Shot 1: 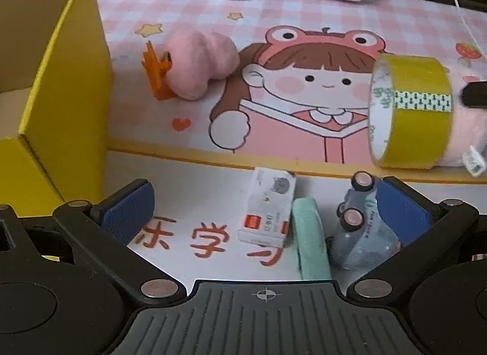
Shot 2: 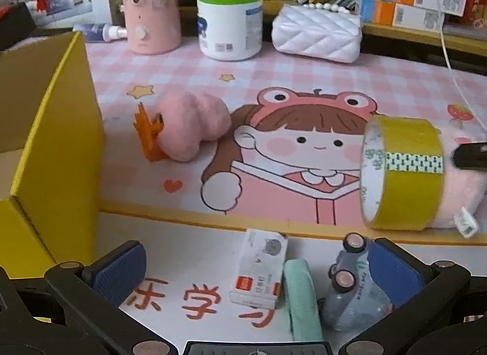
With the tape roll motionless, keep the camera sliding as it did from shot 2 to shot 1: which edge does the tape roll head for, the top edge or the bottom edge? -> the top edge
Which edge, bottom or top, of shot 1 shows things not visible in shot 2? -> bottom
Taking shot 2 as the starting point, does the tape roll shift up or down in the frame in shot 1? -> up
